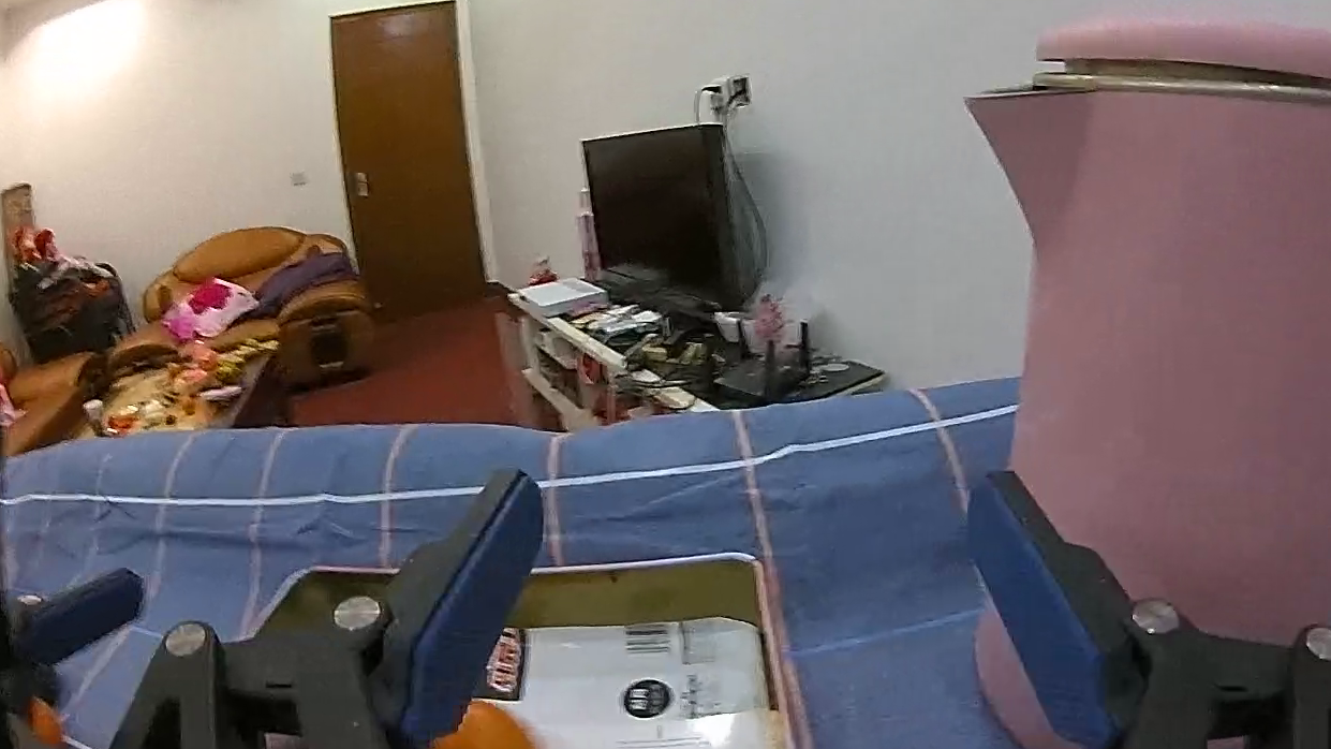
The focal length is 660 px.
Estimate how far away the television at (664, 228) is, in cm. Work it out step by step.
Real size ≈ 47.2 cm
Endpoints: (652, 131), (675, 307)
Size in pixels = √((675 − 652)² + (307 − 131)²) = 177 px
Depth = focal length × real size / size in pixels = 660 × 47.2 / 177 = 176.0 cm
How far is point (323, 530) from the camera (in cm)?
26.2
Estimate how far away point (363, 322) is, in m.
2.861
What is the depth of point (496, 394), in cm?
267.1
